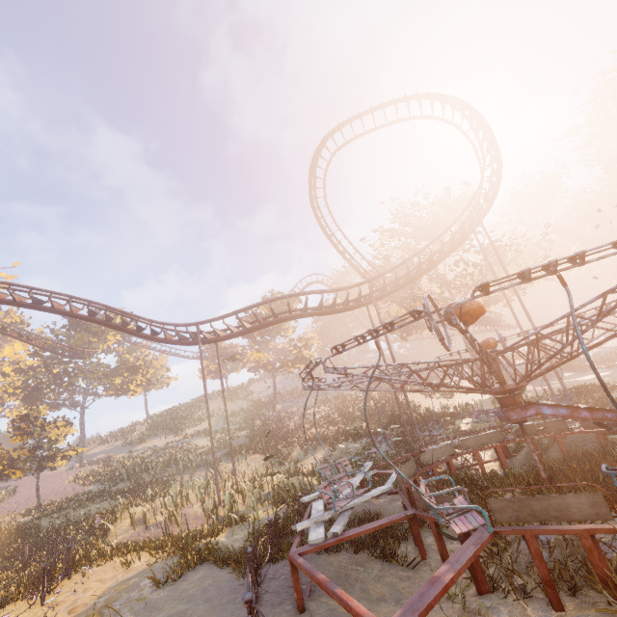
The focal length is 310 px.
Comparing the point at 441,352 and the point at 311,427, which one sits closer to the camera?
the point at 311,427

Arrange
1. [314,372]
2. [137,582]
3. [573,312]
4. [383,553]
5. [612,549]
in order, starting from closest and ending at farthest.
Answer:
[573,312], [612,549], [383,553], [137,582], [314,372]

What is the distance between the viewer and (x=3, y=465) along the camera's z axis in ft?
71.1

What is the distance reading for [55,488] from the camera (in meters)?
28.9

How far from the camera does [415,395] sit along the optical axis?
110ft

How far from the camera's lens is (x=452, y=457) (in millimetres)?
10156

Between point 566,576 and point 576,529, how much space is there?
60.1 inches

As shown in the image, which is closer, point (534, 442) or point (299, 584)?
point (299, 584)

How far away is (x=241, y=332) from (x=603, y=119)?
236ft

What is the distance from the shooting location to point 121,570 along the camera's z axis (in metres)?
10.1

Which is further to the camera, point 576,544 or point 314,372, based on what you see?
point 314,372

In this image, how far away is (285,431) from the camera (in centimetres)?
3098

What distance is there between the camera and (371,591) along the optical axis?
629 cm

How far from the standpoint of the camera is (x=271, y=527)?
27.1ft

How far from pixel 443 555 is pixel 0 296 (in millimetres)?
23117

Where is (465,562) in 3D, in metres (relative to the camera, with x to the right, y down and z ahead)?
(2.12, 3.44, 4.18)

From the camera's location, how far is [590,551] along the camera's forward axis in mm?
4195

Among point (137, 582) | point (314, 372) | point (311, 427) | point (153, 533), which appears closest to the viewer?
point (137, 582)

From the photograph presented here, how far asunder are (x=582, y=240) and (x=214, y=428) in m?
59.3

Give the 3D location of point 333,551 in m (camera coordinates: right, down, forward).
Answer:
(0.62, 6.10, 7.73)

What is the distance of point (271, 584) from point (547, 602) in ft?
17.0

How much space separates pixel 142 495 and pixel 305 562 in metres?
20.1

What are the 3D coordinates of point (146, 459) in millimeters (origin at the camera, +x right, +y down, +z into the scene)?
(-17442, 16200, 33125)
